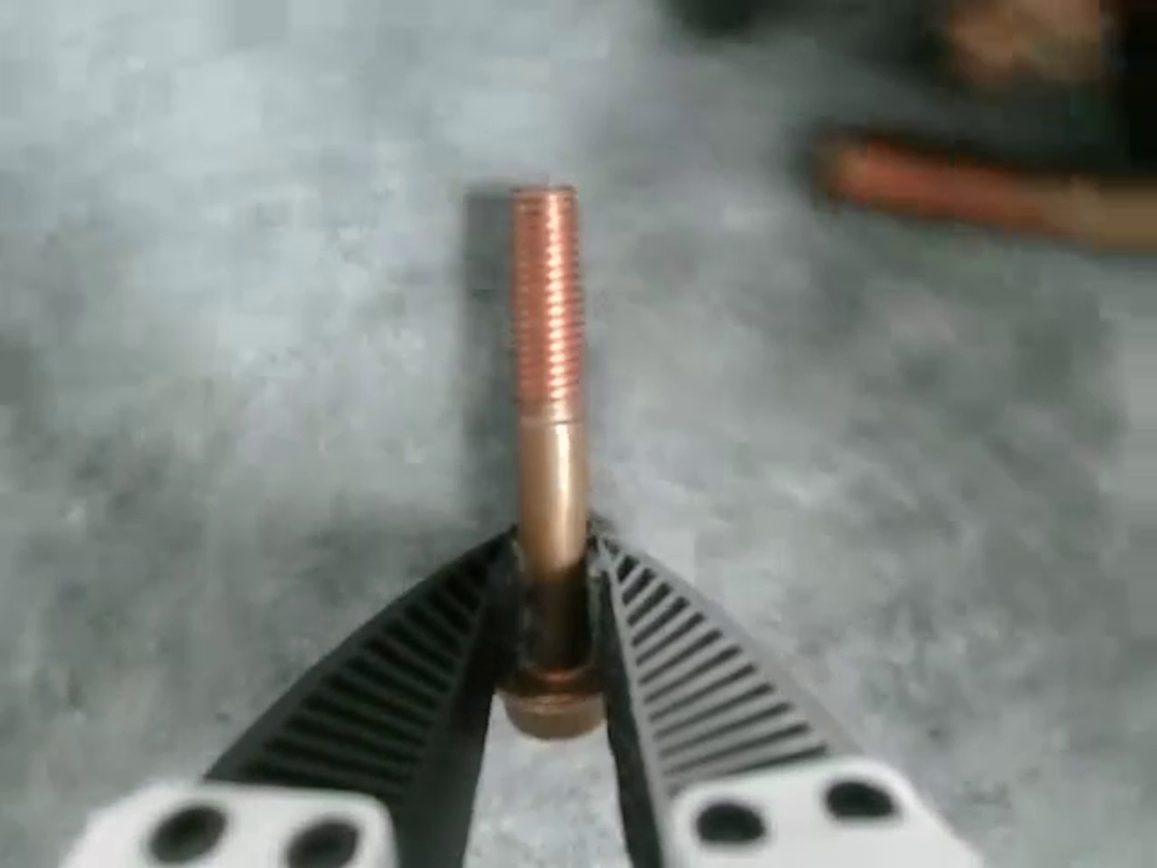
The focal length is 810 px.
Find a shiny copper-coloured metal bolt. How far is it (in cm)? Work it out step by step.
Position in the image: (552, 697)
Opposite edges: (529, 188), (554, 737)
Size in the image = √((554 − 529)² + (737 − 188)²) = 550 px
True size ≈ 7.9 cm
Depth = focal length × true size ÷ size in the image = 810 × 7.9 ÷ 550 = 11.6 cm
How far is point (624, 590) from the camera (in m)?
0.11
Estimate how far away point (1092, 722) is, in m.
0.14
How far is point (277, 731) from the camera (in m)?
0.09
